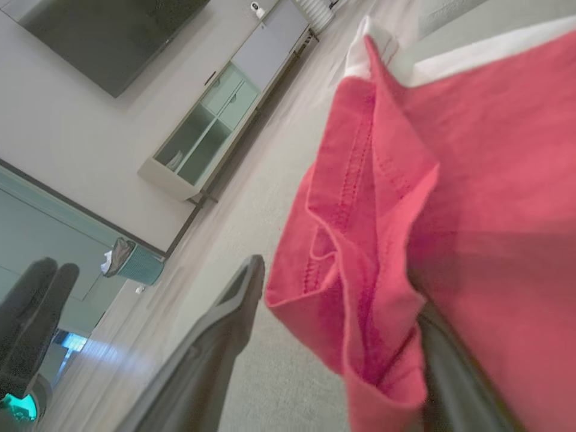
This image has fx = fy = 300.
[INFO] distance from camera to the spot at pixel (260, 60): 2.50 metres.
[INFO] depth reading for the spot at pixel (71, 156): 2.03 metres.
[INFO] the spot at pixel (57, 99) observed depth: 2.01 metres.
